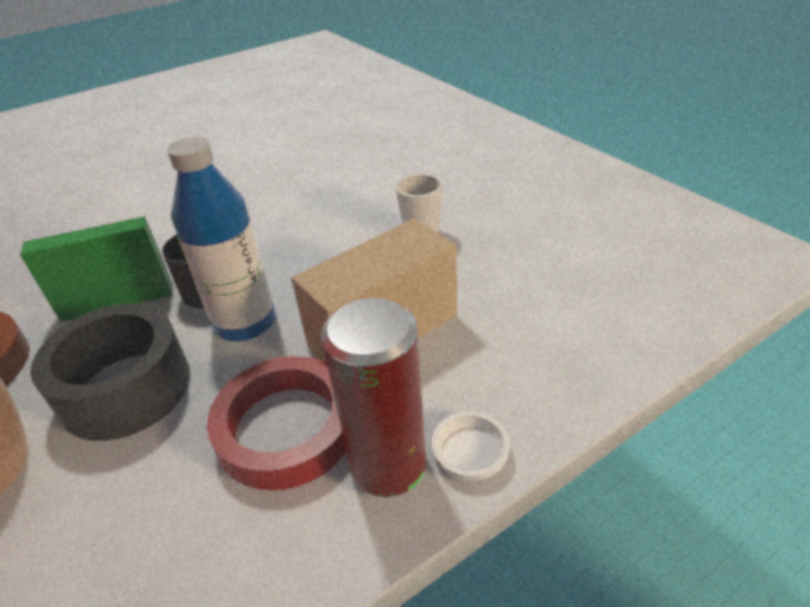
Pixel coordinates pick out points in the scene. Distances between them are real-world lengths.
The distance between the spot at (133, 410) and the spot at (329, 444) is 15 centimetres.
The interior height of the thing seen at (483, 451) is 1 centimetre.
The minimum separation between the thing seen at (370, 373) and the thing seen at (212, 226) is 16 centimetres.
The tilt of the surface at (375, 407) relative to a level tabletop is 90°.
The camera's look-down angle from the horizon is 40°.
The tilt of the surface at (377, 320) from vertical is 90°.
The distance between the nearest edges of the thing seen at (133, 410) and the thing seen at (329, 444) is 4 centimetres.
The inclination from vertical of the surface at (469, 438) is 90°.
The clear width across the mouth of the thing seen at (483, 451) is 5 centimetres.
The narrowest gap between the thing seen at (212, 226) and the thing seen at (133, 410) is 3 centimetres.
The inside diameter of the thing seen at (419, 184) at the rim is 4 centimetres.
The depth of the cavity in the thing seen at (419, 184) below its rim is 6 centimetres.
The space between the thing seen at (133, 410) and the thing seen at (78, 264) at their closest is 6 centimetres.
